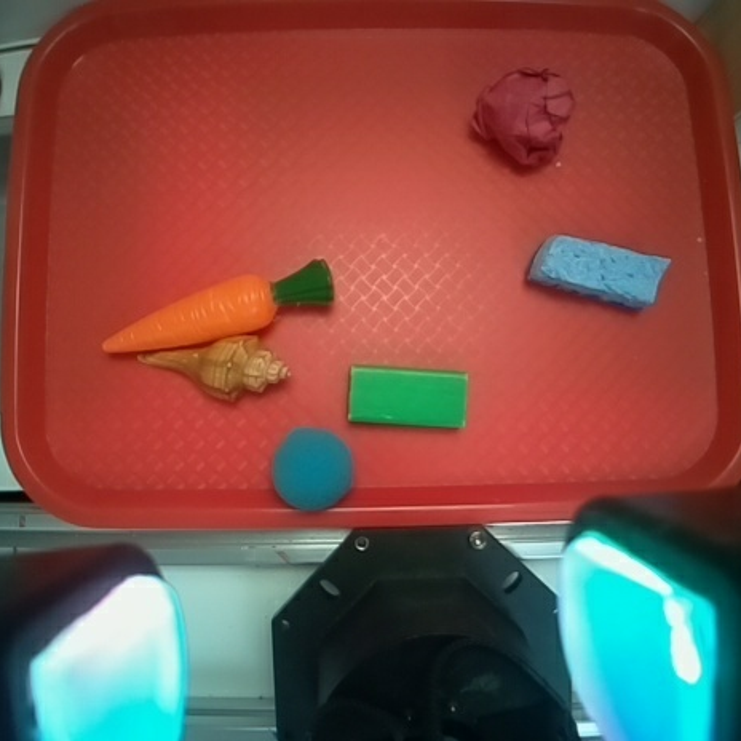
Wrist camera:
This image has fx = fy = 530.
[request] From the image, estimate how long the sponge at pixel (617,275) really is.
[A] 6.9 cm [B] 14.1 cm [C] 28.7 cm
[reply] [A]
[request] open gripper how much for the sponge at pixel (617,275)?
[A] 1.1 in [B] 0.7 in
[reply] [A]
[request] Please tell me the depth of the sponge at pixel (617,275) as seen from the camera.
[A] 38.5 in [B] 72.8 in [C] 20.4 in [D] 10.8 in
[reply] [D]
